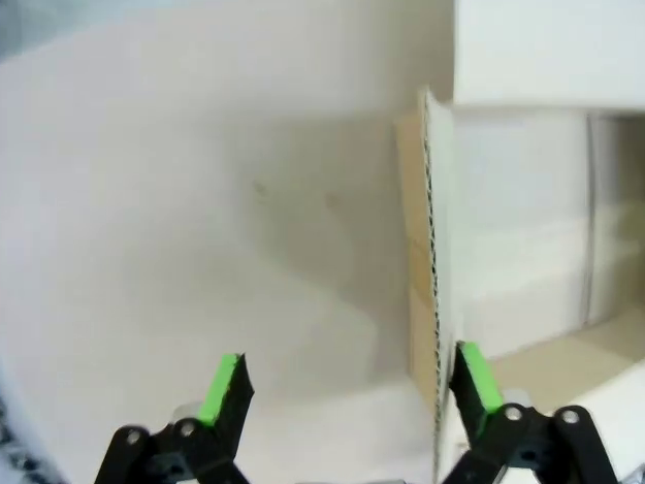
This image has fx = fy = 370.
Pixel column 222, row 143 lies at roughly 28 cm from the camera.
Pixel column 86, row 43 lies at roughly 24 cm from the camera.
Pixel column 38, row 402 lies at roughly 30 cm from the camera.
Pixel column 378, row 94 lies at roughly 28 cm from the camera.
Pixel column 205, row 228 lies at roughly 29 cm from the camera.
Pixel column 89, row 126 lies at roughly 26 cm from the camera.
